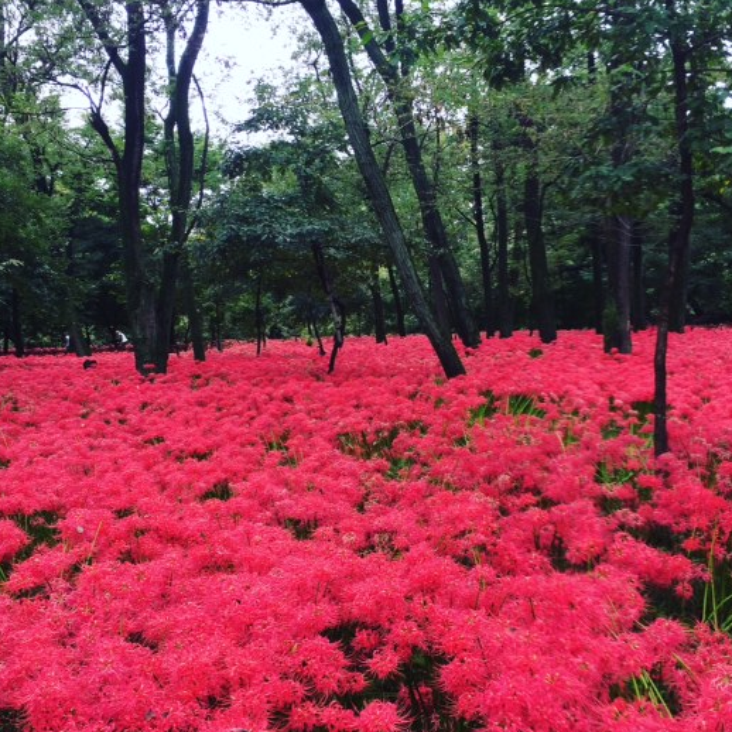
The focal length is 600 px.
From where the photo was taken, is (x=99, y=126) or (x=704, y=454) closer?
(x=704, y=454)

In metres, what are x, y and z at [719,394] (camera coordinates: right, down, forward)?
(4.53, 0.37, 7.65)

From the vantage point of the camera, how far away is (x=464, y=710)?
269 centimetres

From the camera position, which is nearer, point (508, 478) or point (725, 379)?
point (508, 478)

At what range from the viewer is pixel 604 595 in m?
3.34

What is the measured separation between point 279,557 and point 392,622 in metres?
1.10

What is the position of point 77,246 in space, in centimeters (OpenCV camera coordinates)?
(-1479, -613, 3098)

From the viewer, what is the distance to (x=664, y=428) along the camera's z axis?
579 centimetres

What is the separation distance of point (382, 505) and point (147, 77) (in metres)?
14.3

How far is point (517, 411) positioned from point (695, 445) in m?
2.70

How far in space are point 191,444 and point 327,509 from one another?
283 centimetres

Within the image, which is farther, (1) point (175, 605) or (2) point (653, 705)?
(1) point (175, 605)

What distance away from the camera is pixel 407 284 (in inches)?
400

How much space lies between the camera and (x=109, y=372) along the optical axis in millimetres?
14776

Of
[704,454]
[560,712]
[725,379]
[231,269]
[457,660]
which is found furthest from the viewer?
[231,269]

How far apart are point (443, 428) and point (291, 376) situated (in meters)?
4.94

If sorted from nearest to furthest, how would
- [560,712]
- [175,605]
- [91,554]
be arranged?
[560,712]
[175,605]
[91,554]

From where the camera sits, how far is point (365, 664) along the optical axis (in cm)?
322

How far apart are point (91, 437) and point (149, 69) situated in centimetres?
1062

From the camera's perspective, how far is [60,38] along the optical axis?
12.3 m

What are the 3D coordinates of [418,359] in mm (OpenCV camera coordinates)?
(1149, -141, 12992)

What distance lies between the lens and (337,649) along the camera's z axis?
3245mm

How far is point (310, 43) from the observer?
16.6 meters
